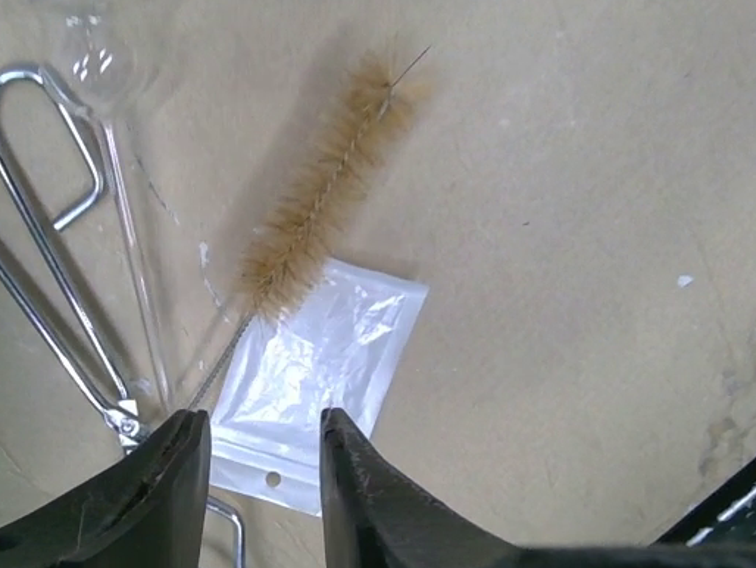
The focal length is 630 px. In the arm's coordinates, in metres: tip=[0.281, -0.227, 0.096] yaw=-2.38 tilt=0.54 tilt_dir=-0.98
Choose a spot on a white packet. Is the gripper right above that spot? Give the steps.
White packet: at (325, 370)
Going straight down, the gripper lands at: (249, 318)
Offset right in the picture: about 0.027 m
Offset up in the picture: about -0.021 m
Picture right, in the arm's axes = (cos(yaw), sin(yaw)) = (cos(-2.38), sin(-2.38)) = (-0.724, -0.690)
Picture up, in the arm's axes = (-sin(yaw), cos(yaw)) = (0.690, -0.724)
Move = offset right * picture right + offset up * picture up = 0.027 * (-0.724, -0.690) + (-0.021) * (0.690, -0.724) = (-0.034, -0.003) m
New position = tip + move = (0.281, -0.227) + (-0.034, -0.003) = (0.247, -0.230) m
Length of the move = sqrt((-0.034)^2 + (-0.003)^2) = 0.034 m
Lined up (within 0.02 m)? 0.034 >= 0.02, so no
